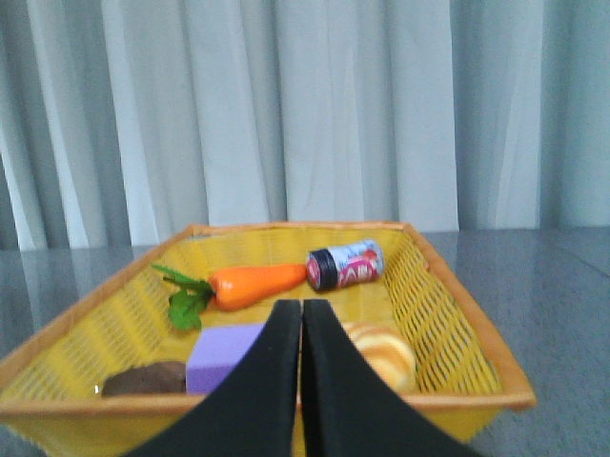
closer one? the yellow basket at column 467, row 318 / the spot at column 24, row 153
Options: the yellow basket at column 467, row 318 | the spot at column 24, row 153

the yellow basket at column 467, row 318

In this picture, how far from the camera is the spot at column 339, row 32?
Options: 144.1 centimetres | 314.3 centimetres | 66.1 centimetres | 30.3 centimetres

66.1 centimetres

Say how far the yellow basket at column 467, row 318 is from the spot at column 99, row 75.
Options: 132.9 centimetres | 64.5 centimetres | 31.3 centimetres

64.5 centimetres

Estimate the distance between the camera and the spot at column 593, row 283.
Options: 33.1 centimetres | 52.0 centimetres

52.0 centimetres

